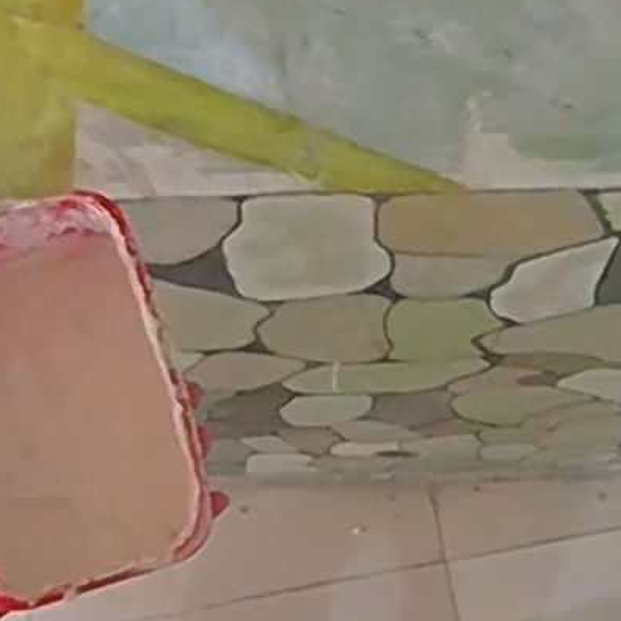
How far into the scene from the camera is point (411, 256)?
0.70 m

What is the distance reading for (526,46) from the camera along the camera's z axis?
44.4 centimetres

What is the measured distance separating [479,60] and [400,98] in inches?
1.80

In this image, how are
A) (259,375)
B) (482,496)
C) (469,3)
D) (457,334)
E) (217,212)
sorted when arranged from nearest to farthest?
(469,3) → (217,212) → (457,334) → (259,375) → (482,496)

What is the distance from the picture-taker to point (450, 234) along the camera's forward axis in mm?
662

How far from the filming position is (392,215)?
2.061 ft

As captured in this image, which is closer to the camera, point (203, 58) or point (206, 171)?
point (203, 58)

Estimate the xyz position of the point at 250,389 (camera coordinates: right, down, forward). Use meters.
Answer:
(-0.059, 0.078, 0.999)

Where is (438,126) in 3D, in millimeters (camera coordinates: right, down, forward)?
(64, -91, 514)

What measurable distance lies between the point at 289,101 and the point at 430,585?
111.5 centimetres

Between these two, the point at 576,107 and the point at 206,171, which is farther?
the point at 206,171

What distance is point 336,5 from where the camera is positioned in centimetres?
41.6

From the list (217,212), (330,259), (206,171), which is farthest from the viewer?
(330,259)

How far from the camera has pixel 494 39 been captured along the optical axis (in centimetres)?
44.1

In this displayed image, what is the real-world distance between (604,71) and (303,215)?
21.2 cm

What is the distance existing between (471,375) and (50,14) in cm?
66.4

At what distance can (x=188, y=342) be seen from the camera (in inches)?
34.08

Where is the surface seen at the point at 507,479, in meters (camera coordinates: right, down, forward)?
(0.292, 0.250, 1.501)

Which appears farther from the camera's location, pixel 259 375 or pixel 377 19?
pixel 259 375

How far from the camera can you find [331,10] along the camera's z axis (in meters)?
0.42

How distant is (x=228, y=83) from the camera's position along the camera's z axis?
0.47 m

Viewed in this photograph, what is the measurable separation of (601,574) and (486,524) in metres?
0.18

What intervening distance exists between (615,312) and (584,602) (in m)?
0.79
